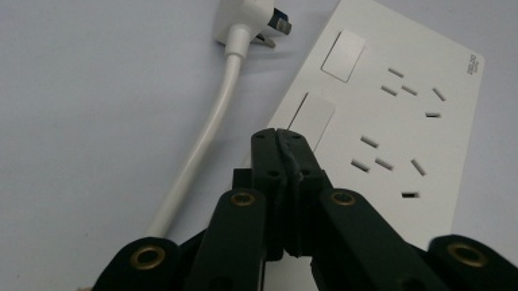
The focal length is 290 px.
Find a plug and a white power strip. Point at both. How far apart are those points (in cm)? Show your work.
Plug: at (247, 12), depth: about 13.7 cm
White power strip: at (379, 101), depth: about 13.4 cm
Gap across the image: about 7.4 cm
Depth gap = 13.7 - 13.4 = 0.3 cm
Distance = sqrt(gap across the image^2 + depth gap^2) = sqrt(7.4^2 + 0.3^2) = 7.4 cm
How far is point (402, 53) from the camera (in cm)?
14.8
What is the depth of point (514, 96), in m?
0.18
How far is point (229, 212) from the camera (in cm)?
6.9
